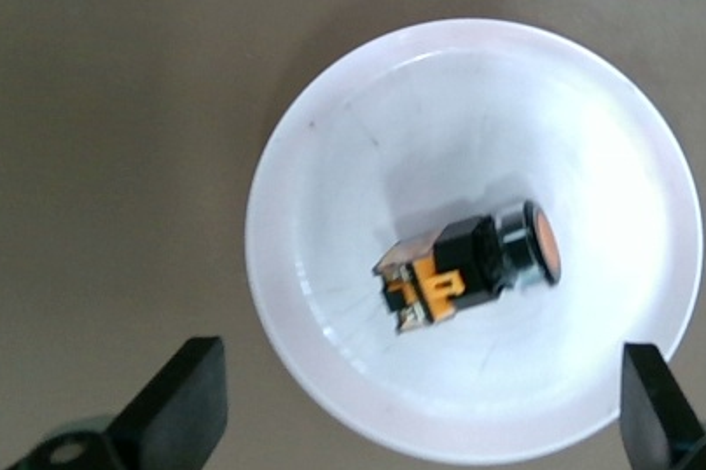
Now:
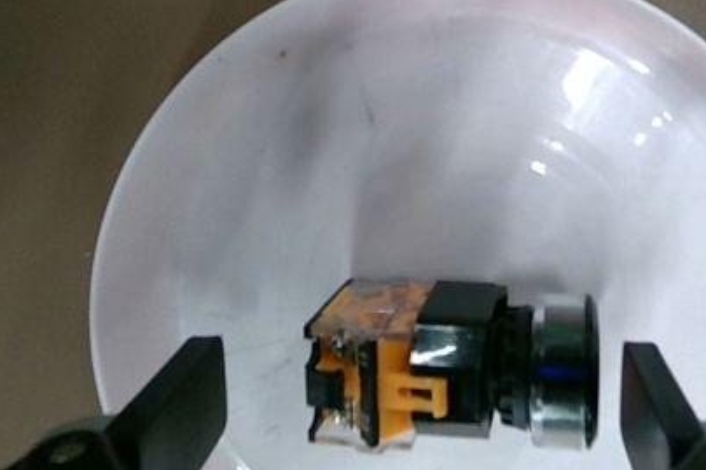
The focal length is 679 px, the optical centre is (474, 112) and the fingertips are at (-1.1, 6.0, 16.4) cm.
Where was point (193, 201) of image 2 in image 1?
[292, 227]
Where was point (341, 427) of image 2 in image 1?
[413, 319]
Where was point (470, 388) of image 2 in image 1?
[472, 271]
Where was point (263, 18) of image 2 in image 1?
[292, 108]
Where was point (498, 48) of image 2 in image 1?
[435, 75]
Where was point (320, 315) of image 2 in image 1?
[381, 261]
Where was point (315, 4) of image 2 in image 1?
[319, 89]
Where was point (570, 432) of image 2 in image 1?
[536, 279]
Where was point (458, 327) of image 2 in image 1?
[456, 242]
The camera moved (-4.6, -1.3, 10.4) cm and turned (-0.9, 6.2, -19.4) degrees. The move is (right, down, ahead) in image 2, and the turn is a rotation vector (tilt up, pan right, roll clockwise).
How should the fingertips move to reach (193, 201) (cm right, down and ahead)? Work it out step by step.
Match in image 1: (292, 227)
Lens distortion: small
Corrected for the turn = (292, 227) rotated by (0.9, -6.2, 19.4) degrees = (185, 138)
Shift in y = 138 - 201 = -63 px
Pixels from centre = 138 - 112 = 26 px
Depth = (focal length × move down - pixels from centre × move ahead) / shift = (679 × (-1.3) - 26 × 10.4) / (-63) = (-882.7 - 270.4) / (-63) = -1153.1 / (-63) = 18.3 cm
Right of the camera = (x - centre x) × depth / focal length = (193 - 474) × 18.3 / 679 = -7.6 cm
Down from the camera = (y - centre y) × depth / focal length = (201 - 112) × 18.3 / 679 = 2.4 cm
Offset = (right, down, depth) - fingertips = (-7.6, 2.4, 18.3) - (-1.1, 6.0, 16.4) = (-6.5, -3.6, 1.9) cm
Is that point where the fingertips would close? no
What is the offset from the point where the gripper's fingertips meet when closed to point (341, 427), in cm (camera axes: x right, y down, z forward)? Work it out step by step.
Match in image 1: (413, 319)
Lens distortion: small
Corrected for the turn = (413, 319) rotated by (0.9, -6.2, 19.4) degrees = (275, 267)
Shift in y = 267 - 427 = -160 px
Pixels from centre = 267 - 112 = 155 px
Depth = (focal length × move down - pixels from centre × move ahead) / shift = (679 × (-1.3) - 155 × 10.4) / (-160) = (-882.7 - 1612) / (-160) = -2494.7 / (-160) = 15.6 cm
Right of the camera = (x - centre x) × depth / focal length = (341 - 474) × 15.6 / 679 = -3.1 cm
Down from the camera = (y - centre y) × depth / focal length = (427 - 112) × 15.6 / 679 = 7.2 cm
Offset = (right, down, depth) - fingertips = (-3.1, 7.2, 15.6) - (-1.1, 6.0, 16.4) = (-2.0, 1.2, -0.8) cm
Is that point where the fingertips would close? maybe
